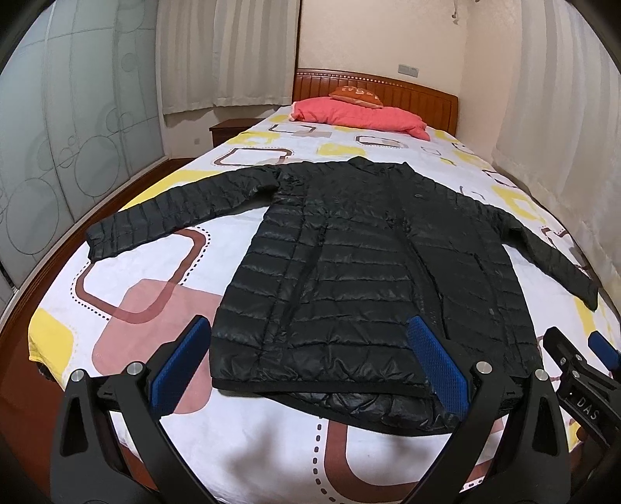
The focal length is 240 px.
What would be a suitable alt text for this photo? A bedroom seen from between black and blue grippers, with a dark puffer jacket laid flat across a patterned bed.
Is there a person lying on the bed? No, nobody is lying on the bed.
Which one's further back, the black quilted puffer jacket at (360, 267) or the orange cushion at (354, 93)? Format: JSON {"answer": "orange cushion"}
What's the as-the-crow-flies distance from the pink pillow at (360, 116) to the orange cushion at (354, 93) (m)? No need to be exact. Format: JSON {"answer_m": 0.2}
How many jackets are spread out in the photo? There is one jacket spread out.
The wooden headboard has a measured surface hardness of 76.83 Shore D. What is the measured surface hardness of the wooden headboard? The wooden headboard's measured surface hardness is 76.83 Shore D.
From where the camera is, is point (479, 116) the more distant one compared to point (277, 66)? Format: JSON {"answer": false}
